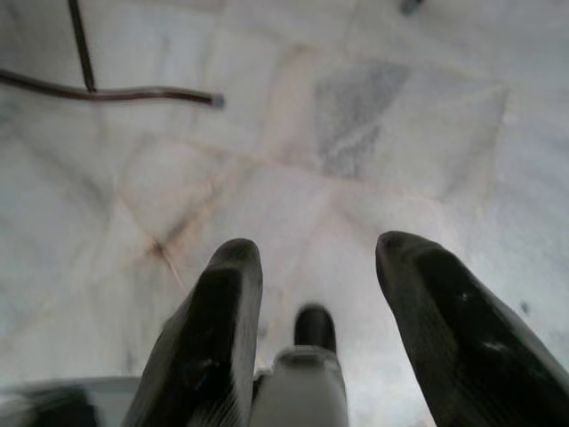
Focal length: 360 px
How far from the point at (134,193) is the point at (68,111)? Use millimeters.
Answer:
Roughly 301 millimeters.
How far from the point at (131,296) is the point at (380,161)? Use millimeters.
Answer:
Roughly 539 millimeters.
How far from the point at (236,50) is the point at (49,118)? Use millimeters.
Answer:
Roughly 481 millimeters.
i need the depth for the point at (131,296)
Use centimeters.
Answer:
Roughly 69.2 centimeters.
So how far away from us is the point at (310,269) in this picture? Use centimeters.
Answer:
Roughly 64.7 centimeters.
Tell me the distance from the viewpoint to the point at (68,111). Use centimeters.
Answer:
Roughly 84.7 centimeters.
